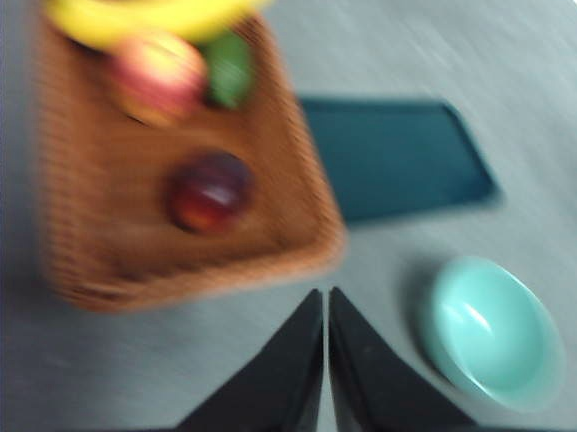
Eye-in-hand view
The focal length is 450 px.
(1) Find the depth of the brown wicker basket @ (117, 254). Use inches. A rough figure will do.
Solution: The depth is 13 in.
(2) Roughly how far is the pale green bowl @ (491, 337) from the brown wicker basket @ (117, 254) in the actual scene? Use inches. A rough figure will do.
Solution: I'd say 13 in.
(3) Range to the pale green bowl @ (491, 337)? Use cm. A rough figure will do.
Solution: Approximately 44 cm.
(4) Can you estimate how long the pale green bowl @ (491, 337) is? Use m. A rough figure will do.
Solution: It comes to about 0.16 m.
